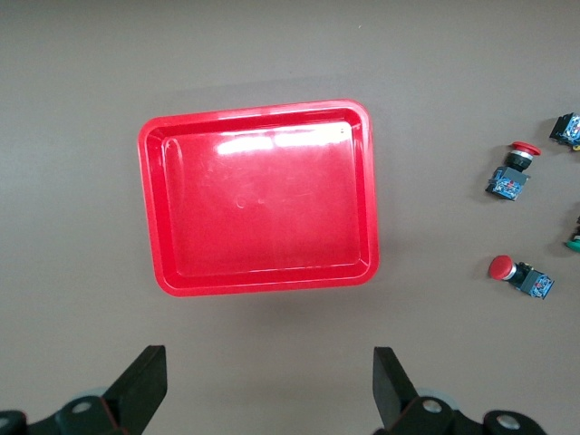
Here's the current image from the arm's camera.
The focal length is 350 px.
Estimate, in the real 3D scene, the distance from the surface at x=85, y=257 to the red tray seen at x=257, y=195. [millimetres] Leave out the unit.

296

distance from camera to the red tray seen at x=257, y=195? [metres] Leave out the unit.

0.530

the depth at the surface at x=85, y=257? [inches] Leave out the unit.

21.9

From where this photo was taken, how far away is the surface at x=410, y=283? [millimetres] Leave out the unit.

539

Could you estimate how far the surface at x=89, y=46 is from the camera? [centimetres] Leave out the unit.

51.3

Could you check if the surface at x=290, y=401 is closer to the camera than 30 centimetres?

no

